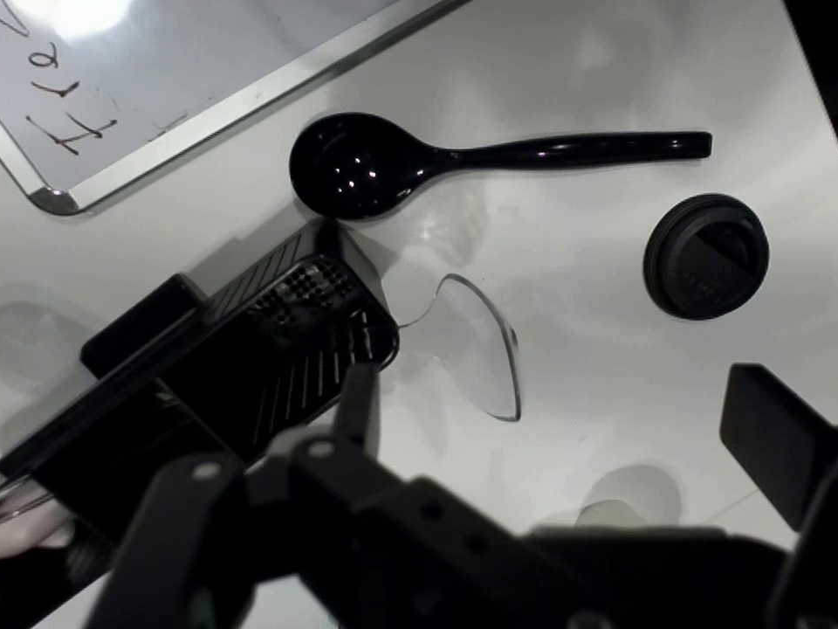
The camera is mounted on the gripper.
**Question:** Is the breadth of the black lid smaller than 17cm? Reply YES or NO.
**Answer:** YES

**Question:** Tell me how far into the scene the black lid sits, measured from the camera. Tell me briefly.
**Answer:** Depth: 39.5cm.

